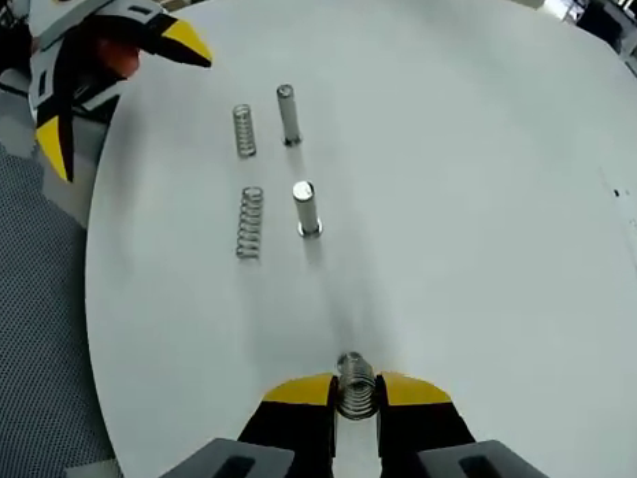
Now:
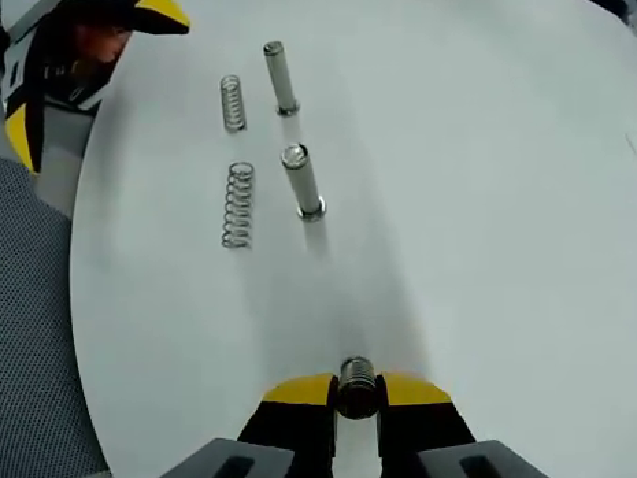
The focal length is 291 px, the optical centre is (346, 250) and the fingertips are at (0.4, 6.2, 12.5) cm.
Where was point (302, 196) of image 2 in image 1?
[304, 218]
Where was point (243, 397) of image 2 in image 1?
[243, 398]
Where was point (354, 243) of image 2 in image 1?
[349, 259]
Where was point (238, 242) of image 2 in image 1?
[249, 254]
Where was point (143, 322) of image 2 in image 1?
[157, 320]
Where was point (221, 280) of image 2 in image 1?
[228, 288]
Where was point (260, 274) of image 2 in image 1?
[266, 284]
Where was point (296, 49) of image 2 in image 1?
[300, 81]
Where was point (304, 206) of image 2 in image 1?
[306, 226]
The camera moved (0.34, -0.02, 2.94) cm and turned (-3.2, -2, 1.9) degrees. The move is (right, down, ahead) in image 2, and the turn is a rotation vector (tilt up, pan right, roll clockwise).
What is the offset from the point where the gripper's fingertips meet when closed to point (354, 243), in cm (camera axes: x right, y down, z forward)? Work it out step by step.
Match in image 1: (349, 259)
Lens distortion: small
With the camera's turn undone = (349, 259) rotated by (3.2, 2, -1.9) degrees = (359, 242)
Parallax in x = 359 - 354 = 5 px, too small to triangulate
Estimated depth ≈ 16.1 cm
Right of the camera = (x - centre x) × depth / focal length = (354 - 346) × 16.1 / 291 = 0.4 cm
Down from the camera = (y - centre y) × depth / focal length = (243 - 250) × 16.1 / 291 = -0.4 cm
From the fingertips = (right, down, depth) - fingertips = (0.4, -0.4, 16.1) - (0.4, 6.2, 12.5) = (0.0, -6.6, 3.6) cm
Would the fingertips close on that exact spot? no
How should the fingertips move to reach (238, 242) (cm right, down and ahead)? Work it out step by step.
Match in image 1: (249, 254)
Lens distortion: small
With the camera's turn undone = (249, 254) rotated by (3.2, 2, -1.9) degrees = (260, 241)
Parallax in x = 260 - 238 = 22 px
Pixels from centre = 260 - 346 = -86 px
Depth = (focal length × move right - pixels from centre × move ahead) / parallax = (291 × 0.34 - (-86) × 2.94) / 22 = (98.94 - (-252.84)) / 22 = 351.78 / 22 = 16.0 cm
Right of the camera ≈ -6.3 cm
Down from the camera ≈ -0.4 cm
From the fingertips = (right, down, depth) - fingertips = (-6.3, -0.4, 16.0) - (0.4, 6.2, 12.5) = (-6.7, -6.6, 3.5) cm
Would the fingertips close on that exact spot? no
